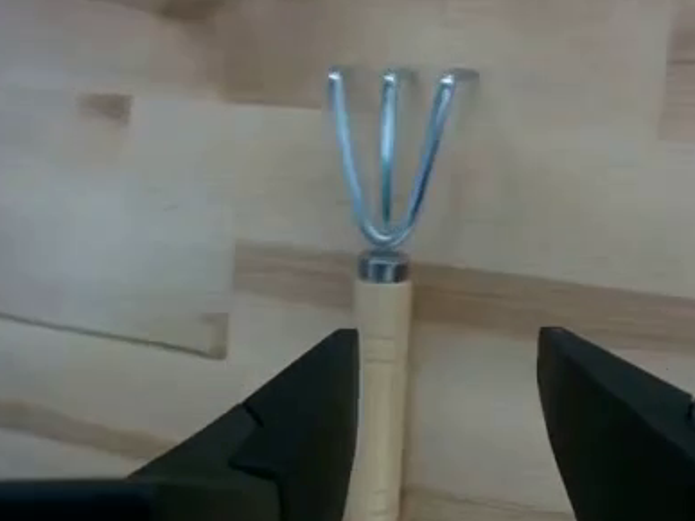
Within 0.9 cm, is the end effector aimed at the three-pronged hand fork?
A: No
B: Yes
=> A: No
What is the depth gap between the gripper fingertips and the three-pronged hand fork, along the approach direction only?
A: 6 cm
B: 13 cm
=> A: 6 cm
